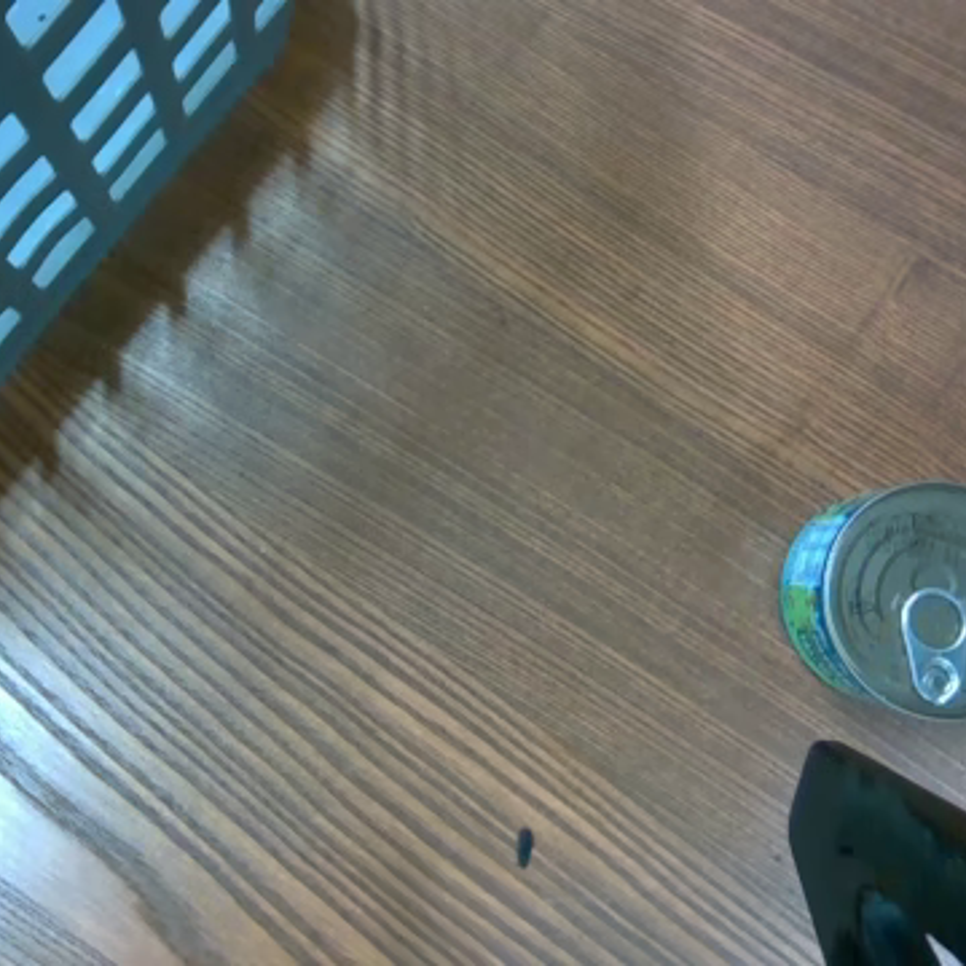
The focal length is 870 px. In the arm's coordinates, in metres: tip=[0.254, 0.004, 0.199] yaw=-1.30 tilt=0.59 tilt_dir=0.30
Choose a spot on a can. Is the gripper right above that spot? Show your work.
Can: at (924, 588)
Going straight down, the gripper lands at: (365, 660)
Offset right in the picture ≈ 0.176 m
Offset up in the picture ≈ 0.026 m
Picture right, in the arm's axes = (cos(yaw), sin(yaw)) = (cos(-1.30), sin(-1.30)) = (0.267, -0.964)
Picture up, in the arm's axes = (-sin(yaw), cos(yaw)) = (0.964, 0.267)
Move = offset right × picture right + offset up × picture up = 0.176 × (0.267, -0.964) + 0.026 × (0.964, 0.267) = (0.072, -0.163) m
New position = tip + move = (0.254, 0.004) + (0.072, -0.163) = (0.326, -0.159) m
Length of the move = √(0.072² + (-0.163)²) = 0.178 m
Lined up (within 0.02 m)? 0.178 ≥ 0.02, so no
